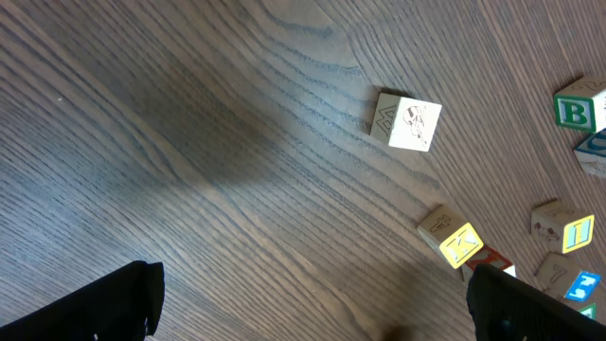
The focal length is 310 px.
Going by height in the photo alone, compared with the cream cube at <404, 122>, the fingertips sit lower.
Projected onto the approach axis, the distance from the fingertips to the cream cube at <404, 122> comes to 0.113 metres.
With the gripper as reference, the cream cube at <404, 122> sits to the right.
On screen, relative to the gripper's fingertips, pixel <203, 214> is higher.
